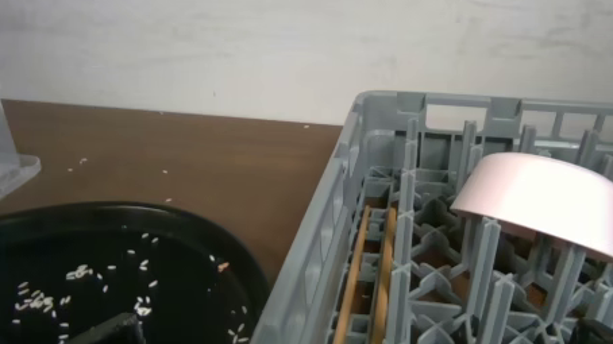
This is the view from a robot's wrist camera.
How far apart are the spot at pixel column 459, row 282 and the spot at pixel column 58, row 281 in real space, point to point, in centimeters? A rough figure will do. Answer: 32 cm
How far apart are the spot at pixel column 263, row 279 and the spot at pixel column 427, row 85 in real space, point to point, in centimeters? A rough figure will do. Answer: 37 cm
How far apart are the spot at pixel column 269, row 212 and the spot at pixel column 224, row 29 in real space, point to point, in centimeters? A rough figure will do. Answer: 31 cm
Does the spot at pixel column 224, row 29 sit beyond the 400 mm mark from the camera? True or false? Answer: true
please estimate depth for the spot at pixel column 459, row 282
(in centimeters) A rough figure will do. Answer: 32 cm
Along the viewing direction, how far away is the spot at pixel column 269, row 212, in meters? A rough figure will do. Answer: 0.45 m
